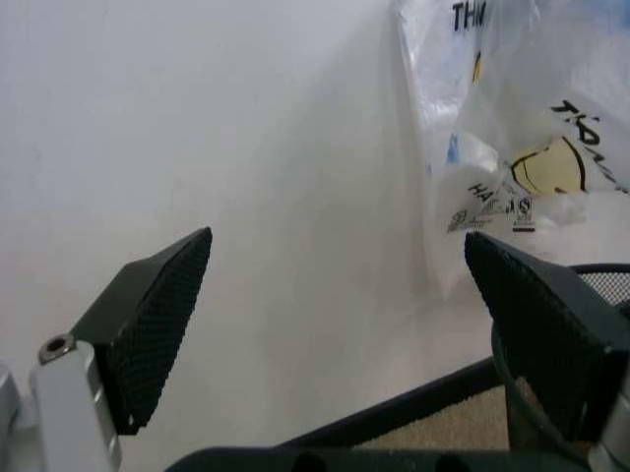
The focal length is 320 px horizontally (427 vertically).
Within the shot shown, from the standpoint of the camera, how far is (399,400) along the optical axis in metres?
0.576

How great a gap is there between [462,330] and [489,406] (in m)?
0.115

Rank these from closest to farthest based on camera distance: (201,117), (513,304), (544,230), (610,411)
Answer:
(610,411) < (513,304) < (201,117) < (544,230)

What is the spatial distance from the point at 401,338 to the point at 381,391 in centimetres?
8.4

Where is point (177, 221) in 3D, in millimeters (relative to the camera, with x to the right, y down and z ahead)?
(-188, -18, 445)

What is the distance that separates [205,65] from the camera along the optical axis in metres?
0.404

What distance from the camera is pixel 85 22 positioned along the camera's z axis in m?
0.371

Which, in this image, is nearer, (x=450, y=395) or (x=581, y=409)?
(x=581, y=409)

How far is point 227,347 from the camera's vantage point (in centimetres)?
50.3

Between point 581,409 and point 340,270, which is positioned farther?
point 340,270

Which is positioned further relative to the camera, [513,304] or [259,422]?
[259,422]

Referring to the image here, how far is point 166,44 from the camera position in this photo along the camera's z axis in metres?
0.391

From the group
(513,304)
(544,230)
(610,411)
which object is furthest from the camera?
(544,230)

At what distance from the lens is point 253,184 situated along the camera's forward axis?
1.476ft

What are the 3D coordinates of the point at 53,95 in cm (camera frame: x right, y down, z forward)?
(-31.4, -13.0, 38.4)

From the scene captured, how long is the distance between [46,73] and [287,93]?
287 millimetres

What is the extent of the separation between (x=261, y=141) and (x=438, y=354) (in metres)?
0.413

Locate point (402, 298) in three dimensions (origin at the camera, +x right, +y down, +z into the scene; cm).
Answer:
(14.8, 7.5, 53.5)

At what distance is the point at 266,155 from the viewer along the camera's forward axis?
1.455ft

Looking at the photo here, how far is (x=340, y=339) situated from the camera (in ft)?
1.749

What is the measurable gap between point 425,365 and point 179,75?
522 millimetres

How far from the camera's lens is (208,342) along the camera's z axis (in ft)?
1.627

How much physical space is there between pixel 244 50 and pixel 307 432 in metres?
0.470
